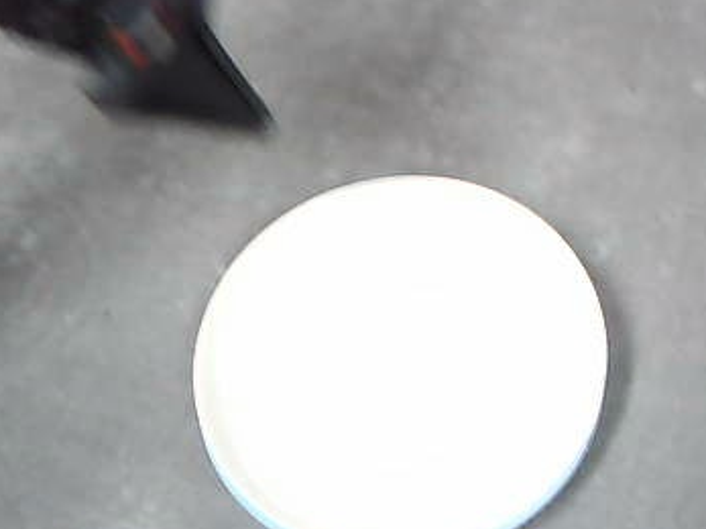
> What distance separates the surface at (13, 182) from the camera in millimeters? Return JSON.
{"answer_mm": 586}
> What distance separates the surface at (342, 66) from the camera in millimeters? Return JSON.
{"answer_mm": 612}
> What distance separates the surface at (234, 509) from the camera in millimeters? Return JSON.
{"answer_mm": 442}
> What distance separates the surface at (212, 287) from the camera in millimeters? Return JSON.
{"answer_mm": 520}
> What distance separates the surface at (523, 51) from the camera in millimeters? Return JSON.
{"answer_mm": 597}
> What distance separates the surface at (690, 180) from the camera in millimeters? Return JSON.
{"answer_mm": 519}
